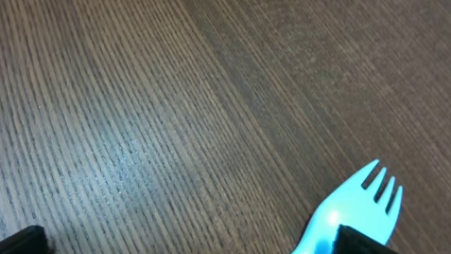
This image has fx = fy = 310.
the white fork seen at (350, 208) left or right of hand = right
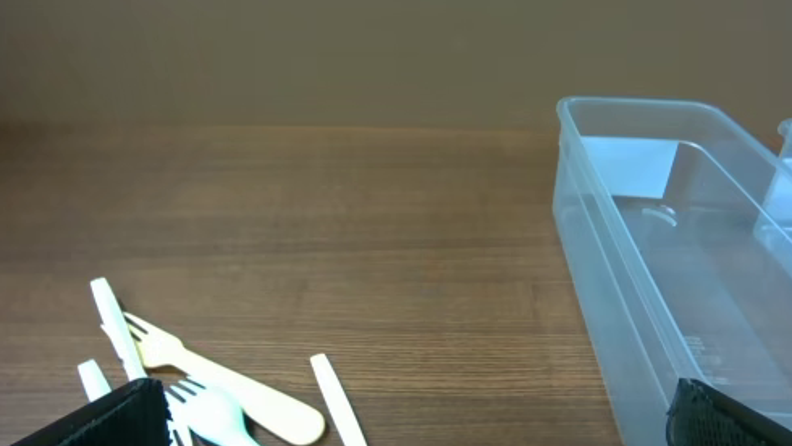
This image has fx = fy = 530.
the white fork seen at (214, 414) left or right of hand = left
